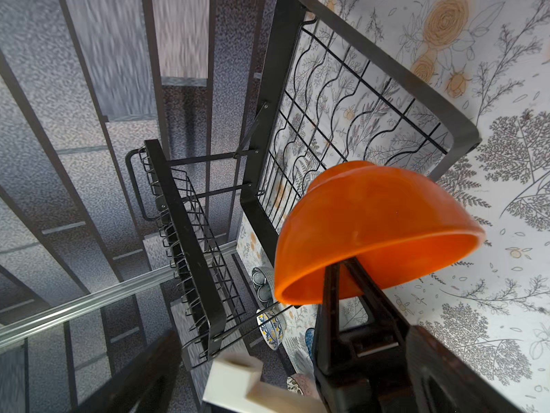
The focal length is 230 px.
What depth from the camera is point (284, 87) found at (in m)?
0.412

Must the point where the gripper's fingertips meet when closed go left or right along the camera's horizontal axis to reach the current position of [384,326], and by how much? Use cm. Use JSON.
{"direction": "right", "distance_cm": 6.6}

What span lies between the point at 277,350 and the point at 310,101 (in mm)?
744

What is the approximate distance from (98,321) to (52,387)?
0.514 feet

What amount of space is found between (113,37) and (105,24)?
16mm

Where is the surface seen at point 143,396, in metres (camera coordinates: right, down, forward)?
(-0.043, 0.058, 0.079)

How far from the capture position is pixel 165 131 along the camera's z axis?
50.3cm

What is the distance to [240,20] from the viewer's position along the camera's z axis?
418 mm

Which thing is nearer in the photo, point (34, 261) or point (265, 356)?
point (34, 261)

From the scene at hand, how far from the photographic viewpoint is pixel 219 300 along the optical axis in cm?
24.2

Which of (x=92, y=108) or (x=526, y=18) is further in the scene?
(x=92, y=108)

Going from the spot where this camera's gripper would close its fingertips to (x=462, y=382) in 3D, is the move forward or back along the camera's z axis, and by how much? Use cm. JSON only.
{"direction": "back", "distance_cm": 3.1}

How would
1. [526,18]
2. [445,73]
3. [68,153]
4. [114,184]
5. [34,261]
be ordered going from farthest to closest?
[34,261], [114,184], [68,153], [445,73], [526,18]

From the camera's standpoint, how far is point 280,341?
698 millimetres

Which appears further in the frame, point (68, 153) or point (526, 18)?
point (68, 153)

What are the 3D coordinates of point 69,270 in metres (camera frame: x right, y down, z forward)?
(-0.534, 0.157, 0.647)

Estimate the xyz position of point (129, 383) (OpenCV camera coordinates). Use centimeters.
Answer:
(-4.3, 4.9, 7.2)

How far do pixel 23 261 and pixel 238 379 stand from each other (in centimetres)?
68.1

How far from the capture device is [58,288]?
67.2cm

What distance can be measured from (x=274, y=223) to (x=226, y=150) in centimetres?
21.7

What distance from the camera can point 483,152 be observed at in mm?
209

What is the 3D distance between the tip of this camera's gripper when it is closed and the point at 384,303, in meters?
0.095

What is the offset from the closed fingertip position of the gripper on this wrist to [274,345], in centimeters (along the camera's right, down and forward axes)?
(-0.7, 34.6, 61.5)

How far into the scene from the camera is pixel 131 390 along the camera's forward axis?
72 millimetres

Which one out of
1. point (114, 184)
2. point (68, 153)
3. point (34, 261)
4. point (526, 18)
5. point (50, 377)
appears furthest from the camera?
point (50, 377)

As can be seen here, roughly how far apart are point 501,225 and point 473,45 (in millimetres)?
160

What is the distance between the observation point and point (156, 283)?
0.850m
